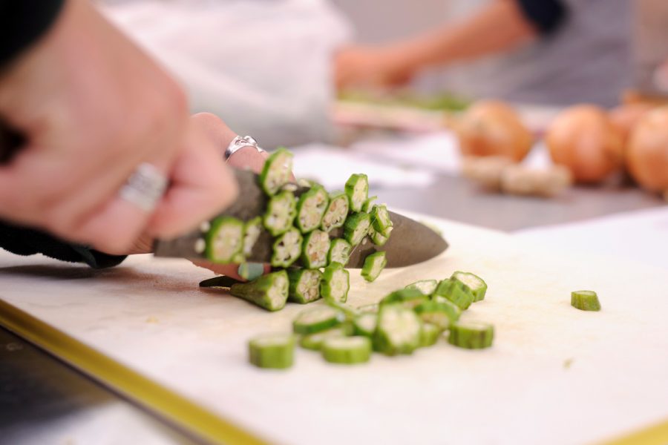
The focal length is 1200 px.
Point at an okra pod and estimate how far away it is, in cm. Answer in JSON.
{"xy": [264, 291], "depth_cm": 62.5}
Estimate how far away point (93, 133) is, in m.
0.504
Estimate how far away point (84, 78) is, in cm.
49.9
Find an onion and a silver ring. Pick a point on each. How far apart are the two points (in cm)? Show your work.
Onion: pixel (585, 143), depth ≈ 110.7 cm
Silver ring: pixel (145, 187), depth ≈ 53.0 cm
Gap in the image plane ≈ 32.0 cm
Depth gap = 110.7 - 53.0 = 57.7 cm
Straight-line distance = sqrt(gap in the image plane^2 + depth gap^2) = sqrt(32.0^2 + 57.7^2) = 66.0 cm
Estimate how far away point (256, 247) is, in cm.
61.6
